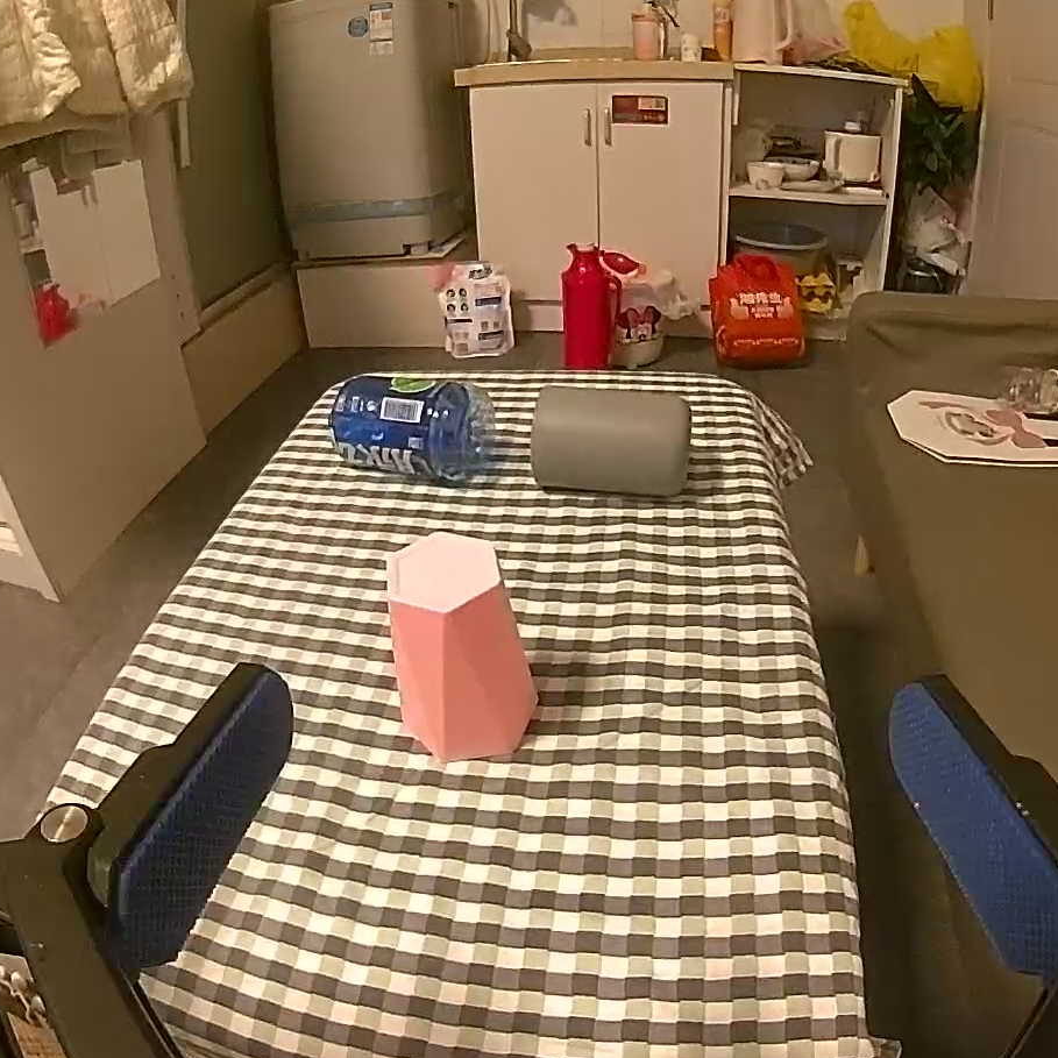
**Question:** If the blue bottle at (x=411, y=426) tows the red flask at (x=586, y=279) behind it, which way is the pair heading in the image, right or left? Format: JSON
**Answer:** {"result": "left"}

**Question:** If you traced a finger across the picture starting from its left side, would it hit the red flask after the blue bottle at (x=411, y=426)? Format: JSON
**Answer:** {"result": "yes"}

